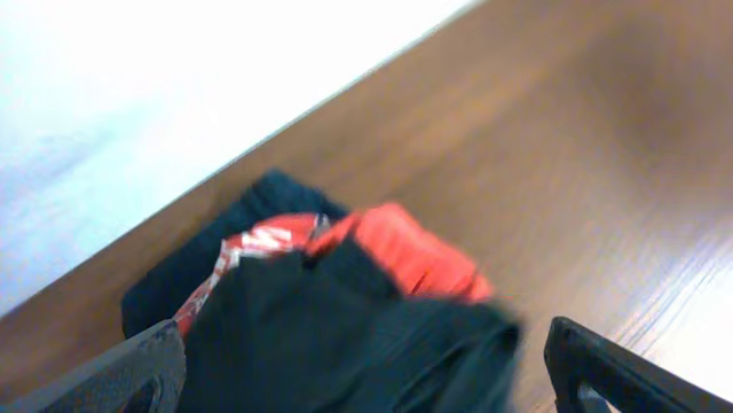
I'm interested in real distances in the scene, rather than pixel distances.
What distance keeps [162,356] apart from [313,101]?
40.0 cm

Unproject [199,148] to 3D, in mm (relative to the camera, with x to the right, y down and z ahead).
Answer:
(-179, -62, 395)

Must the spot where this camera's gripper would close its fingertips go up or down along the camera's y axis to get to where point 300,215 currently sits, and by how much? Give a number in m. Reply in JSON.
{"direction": "up", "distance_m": 0.026}

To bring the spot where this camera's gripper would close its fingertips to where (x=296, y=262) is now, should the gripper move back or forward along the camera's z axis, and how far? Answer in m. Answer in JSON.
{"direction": "forward", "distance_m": 0.139}

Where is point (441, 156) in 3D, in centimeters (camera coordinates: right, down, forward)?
(8.2, -5.7, 41.8)

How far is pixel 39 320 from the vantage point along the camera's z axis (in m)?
0.393

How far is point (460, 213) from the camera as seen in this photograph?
1.293 feet

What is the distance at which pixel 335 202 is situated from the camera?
41.0cm

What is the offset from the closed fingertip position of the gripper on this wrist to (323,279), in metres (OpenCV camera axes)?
(-0.026, 0.010, 0.132)

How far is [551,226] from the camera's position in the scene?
1.252 ft

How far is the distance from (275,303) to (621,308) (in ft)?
1.070

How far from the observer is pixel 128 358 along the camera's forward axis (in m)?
0.074

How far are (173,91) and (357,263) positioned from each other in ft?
0.754

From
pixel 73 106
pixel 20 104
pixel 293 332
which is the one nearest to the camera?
pixel 293 332

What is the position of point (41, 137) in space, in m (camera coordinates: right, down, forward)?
(-0.254, -0.054, 0.286)

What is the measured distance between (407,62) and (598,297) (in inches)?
13.29

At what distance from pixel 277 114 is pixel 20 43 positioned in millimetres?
226

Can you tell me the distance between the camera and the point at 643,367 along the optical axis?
0.067 metres

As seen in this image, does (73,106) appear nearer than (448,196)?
Yes

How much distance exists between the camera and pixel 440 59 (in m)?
0.463

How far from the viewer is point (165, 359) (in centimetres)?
8.7

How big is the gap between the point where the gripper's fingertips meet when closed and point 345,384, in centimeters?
11.0

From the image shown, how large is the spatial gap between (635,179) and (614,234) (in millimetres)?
69

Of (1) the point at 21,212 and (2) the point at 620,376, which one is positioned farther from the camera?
(1) the point at 21,212

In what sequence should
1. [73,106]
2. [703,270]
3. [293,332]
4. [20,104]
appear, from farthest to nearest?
[703,270], [73,106], [20,104], [293,332]

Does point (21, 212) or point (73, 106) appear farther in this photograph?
point (21, 212)

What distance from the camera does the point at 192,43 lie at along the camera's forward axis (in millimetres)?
303
